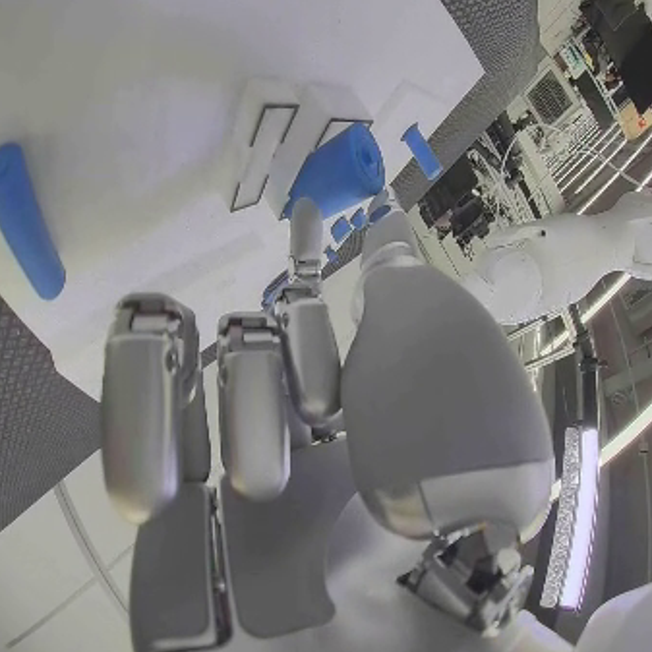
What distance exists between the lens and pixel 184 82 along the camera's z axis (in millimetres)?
64

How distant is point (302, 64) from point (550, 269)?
0.372m

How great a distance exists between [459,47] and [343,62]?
125 millimetres

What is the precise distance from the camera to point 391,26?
0.091 metres

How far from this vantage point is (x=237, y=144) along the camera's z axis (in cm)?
9.8

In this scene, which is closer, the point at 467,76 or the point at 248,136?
the point at 248,136

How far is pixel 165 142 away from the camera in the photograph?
77 mm

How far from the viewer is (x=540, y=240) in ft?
0.902

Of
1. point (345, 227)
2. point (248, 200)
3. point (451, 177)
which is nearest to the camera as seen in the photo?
point (248, 200)

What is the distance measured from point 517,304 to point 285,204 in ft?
1.024

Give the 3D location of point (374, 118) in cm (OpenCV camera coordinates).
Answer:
(3.3, -11.7, 15.7)

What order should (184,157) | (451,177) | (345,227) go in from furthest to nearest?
(451,177), (345,227), (184,157)

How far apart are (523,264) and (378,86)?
0.280 metres

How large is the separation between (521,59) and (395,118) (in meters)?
0.284

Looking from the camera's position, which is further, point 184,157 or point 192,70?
point 184,157

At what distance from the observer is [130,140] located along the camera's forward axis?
66mm

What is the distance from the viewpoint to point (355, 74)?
11.0 centimetres

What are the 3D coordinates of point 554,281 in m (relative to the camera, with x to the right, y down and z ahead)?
(0.315, -0.040, 0.270)

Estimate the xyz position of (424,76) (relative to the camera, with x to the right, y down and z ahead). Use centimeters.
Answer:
(7.1, -14.8, 14.6)

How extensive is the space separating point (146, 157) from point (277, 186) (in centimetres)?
7.1

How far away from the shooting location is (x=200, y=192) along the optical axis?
4.43 inches

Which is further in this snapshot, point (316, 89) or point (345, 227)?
point (345, 227)

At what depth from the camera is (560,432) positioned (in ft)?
5.408
